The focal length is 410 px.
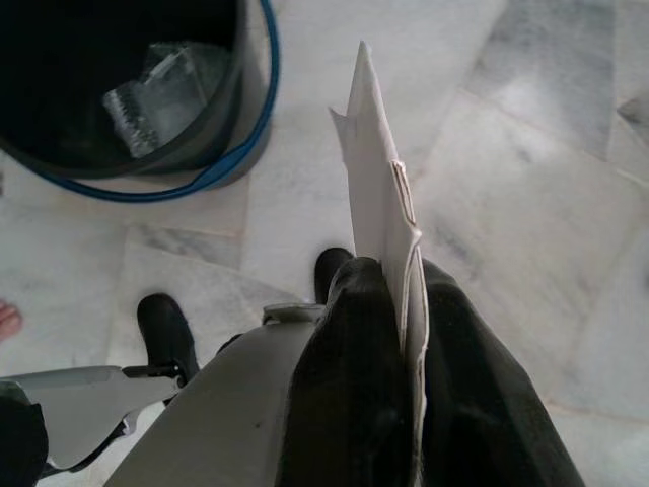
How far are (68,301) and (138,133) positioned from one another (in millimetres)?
302

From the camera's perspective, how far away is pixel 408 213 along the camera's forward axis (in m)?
0.068

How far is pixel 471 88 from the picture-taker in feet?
2.076

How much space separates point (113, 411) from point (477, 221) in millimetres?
543

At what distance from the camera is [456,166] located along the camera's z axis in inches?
25.03

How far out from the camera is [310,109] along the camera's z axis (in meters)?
0.642

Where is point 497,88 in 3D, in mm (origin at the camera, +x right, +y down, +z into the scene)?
(273, -239, 631)

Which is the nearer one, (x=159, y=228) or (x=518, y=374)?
(x=518, y=374)

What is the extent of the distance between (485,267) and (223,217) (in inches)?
16.56

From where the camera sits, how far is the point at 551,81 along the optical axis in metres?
0.627

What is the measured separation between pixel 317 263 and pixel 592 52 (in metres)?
0.537

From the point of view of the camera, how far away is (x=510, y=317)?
0.636m

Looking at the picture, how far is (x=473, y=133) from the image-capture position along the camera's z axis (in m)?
0.633

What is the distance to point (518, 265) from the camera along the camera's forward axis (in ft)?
2.079

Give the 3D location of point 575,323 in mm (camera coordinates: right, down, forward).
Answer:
(394, 126, 629)

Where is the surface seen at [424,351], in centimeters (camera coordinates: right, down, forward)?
(1.5, 1.6, 6.0)

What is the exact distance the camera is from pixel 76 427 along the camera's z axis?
1.202 feet

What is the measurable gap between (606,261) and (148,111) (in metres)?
0.745

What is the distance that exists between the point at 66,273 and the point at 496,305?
0.696 m

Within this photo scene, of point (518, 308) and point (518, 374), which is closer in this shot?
point (518, 374)
